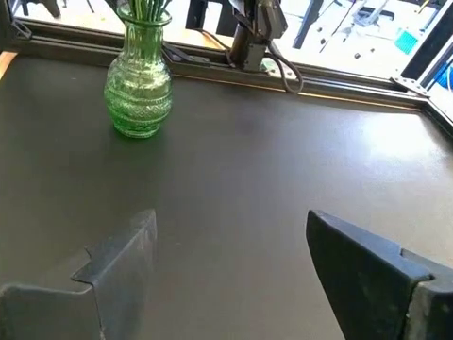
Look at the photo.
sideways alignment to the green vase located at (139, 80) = 8.3 centimeters left
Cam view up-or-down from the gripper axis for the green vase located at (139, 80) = Up
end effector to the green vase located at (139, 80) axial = 22.6 centimeters
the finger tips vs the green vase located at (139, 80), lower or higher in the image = Lower
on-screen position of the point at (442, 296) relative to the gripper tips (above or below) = Below
